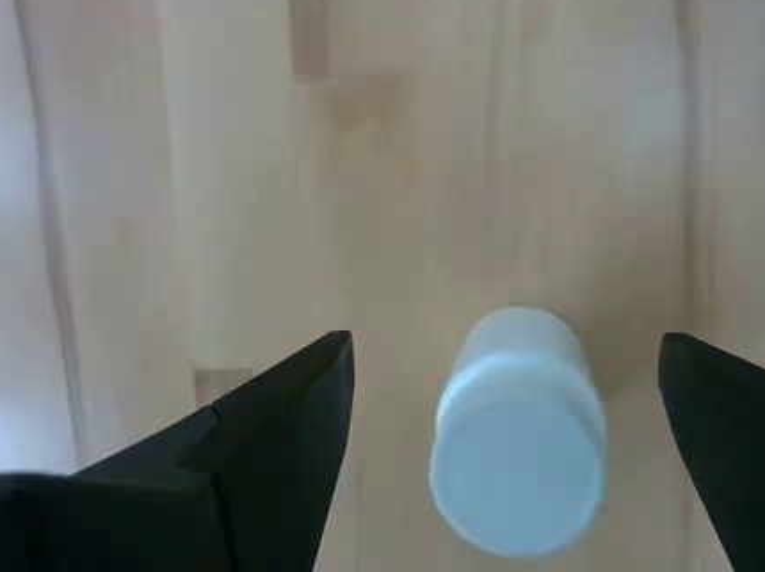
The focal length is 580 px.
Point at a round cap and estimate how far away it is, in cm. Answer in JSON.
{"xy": [516, 482], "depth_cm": 11.3}
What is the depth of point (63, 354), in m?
0.20
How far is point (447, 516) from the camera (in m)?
0.12
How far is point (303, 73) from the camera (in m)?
0.18
